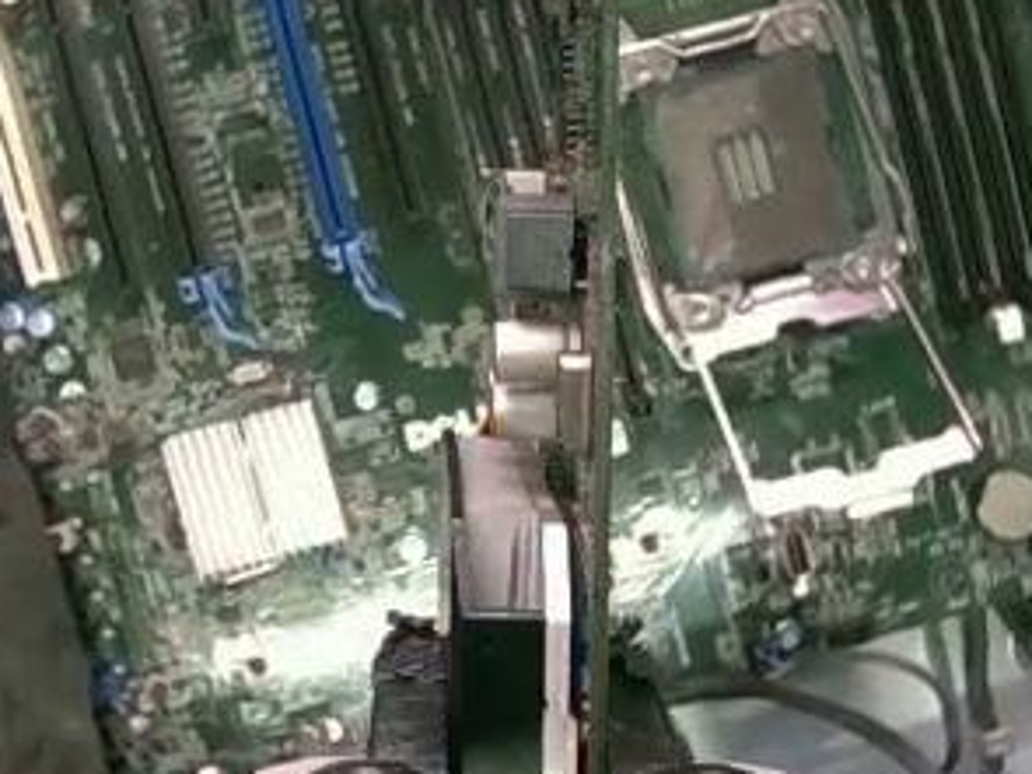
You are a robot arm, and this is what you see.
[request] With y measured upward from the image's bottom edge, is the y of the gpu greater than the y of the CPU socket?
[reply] no
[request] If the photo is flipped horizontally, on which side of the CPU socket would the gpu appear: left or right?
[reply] right
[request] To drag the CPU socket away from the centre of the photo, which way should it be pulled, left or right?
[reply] right
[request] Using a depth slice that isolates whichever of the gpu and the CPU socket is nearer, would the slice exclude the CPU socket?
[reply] yes
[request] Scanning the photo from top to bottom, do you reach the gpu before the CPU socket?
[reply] no
